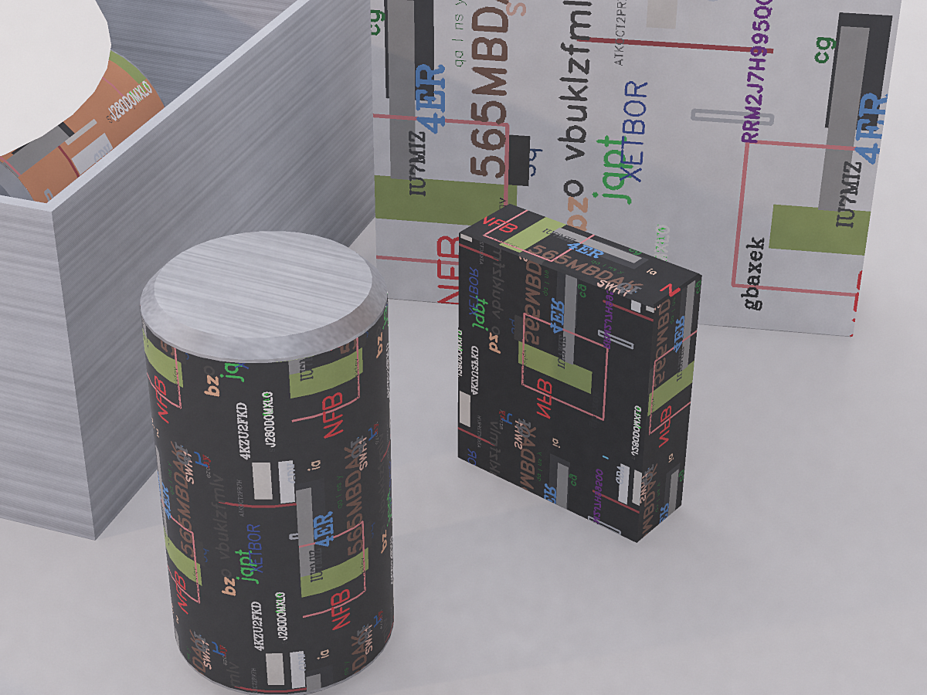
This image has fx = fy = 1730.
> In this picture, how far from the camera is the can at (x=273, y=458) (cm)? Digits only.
45.2
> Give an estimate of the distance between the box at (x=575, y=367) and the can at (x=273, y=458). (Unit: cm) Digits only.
13.0
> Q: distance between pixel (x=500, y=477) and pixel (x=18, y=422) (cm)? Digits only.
16.2
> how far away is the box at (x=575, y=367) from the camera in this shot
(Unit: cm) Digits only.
54.8
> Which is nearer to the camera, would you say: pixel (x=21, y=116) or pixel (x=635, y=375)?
pixel (x=635, y=375)
